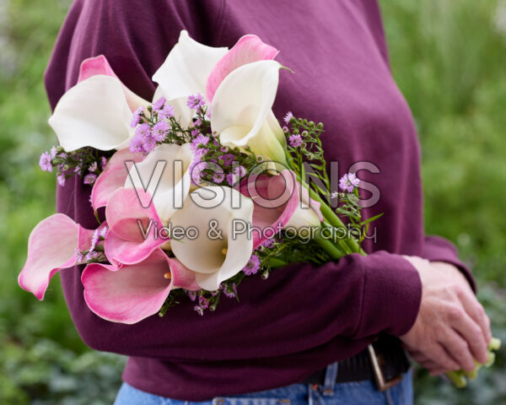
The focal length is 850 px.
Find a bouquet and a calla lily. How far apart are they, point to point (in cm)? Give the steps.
Bouquet: at (191, 186), depth ~ 78.3 cm
Calla lily: at (134, 287), depth ~ 82.0 cm
Gap across the image ~ 11.2 cm
Depth gap = 82.0 - 78.3 = 3.7 cm
Distance = sqrt(gap across the image**2 + depth gap**2) = sqrt(11.2**2 + 3.7**2) = 11.8 cm
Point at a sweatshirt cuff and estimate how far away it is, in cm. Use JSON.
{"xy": [390, 295], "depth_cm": 93.7}
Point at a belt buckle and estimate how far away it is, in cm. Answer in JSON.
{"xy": [379, 372], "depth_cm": 100.9}
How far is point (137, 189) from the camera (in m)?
0.78
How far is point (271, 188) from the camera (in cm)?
81.4
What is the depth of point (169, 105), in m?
0.80
